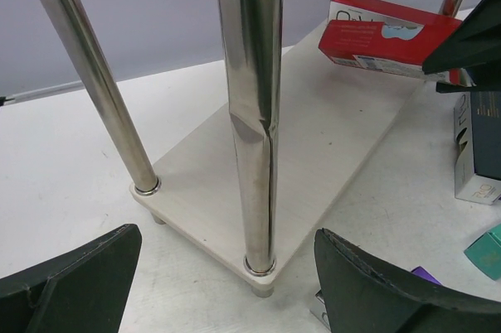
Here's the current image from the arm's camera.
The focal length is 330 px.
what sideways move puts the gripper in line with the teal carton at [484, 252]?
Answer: right: 262 mm
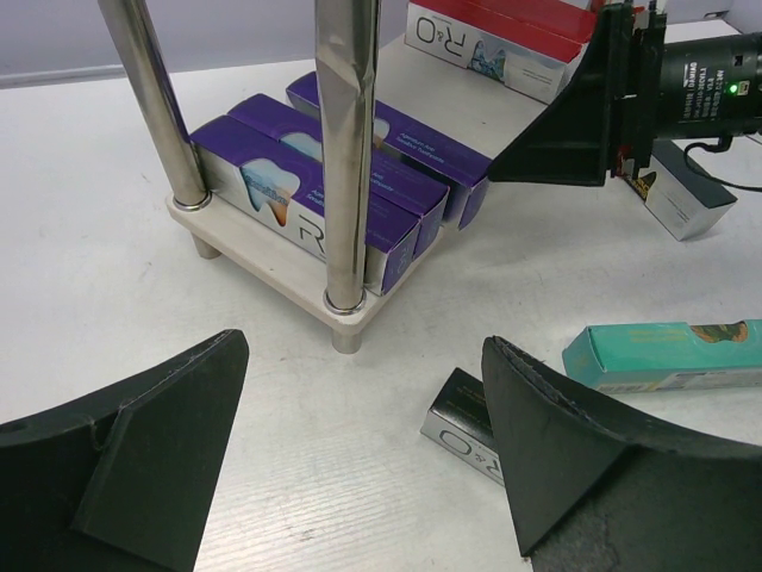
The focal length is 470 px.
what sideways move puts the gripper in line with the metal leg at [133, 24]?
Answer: left: 132 mm
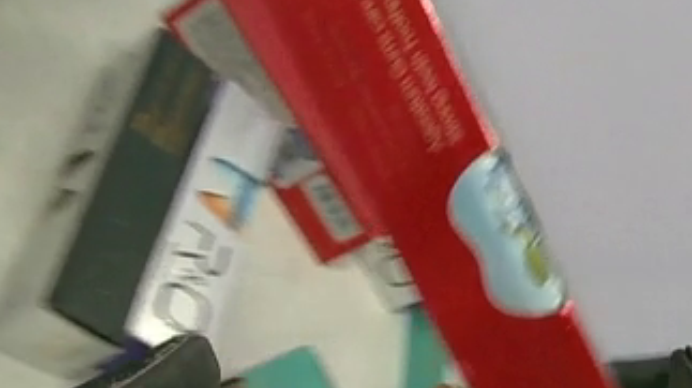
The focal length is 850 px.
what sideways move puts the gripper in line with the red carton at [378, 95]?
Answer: left: 22 mm
